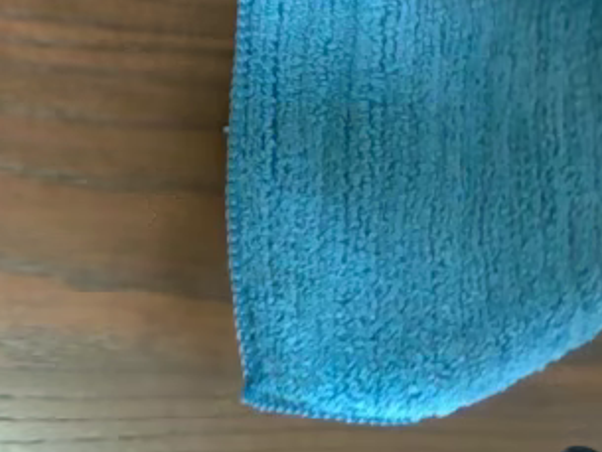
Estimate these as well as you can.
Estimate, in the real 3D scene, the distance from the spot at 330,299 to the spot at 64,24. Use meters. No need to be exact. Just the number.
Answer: 0.10
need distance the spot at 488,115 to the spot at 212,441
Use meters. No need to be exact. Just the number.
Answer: 0.11
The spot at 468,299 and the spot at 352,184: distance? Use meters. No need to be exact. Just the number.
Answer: 0.04
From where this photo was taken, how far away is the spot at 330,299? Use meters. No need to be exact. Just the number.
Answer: 0.16
